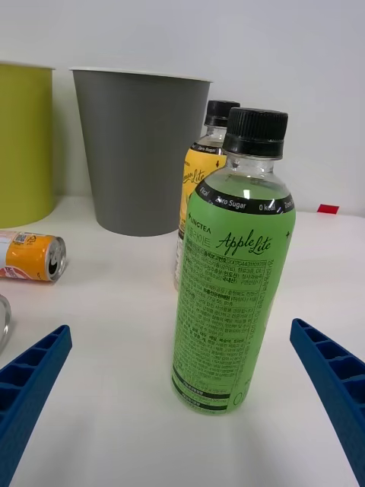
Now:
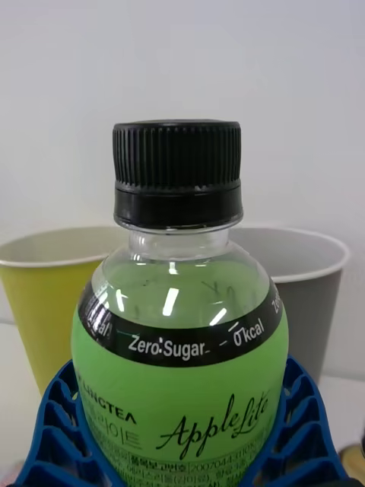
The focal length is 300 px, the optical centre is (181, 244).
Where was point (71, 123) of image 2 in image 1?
out of view
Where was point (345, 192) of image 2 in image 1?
[215, 49]
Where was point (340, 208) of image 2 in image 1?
[211, 63]
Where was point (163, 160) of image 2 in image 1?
moved
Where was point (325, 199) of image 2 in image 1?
[201, 54]
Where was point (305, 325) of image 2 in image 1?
[182, 122]
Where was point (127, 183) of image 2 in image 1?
moved
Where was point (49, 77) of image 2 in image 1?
out of view
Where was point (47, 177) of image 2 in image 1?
out of view
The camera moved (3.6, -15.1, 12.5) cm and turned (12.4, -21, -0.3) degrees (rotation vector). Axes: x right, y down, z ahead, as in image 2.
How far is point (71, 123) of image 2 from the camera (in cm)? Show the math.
Same point in image 1: out of view, so can't triangulate
Depth ≈ 45.1 cm
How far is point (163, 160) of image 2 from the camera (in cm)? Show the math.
Same point in image 1: it moved, so can't triangulate
Depth ≈ 10.6 cm
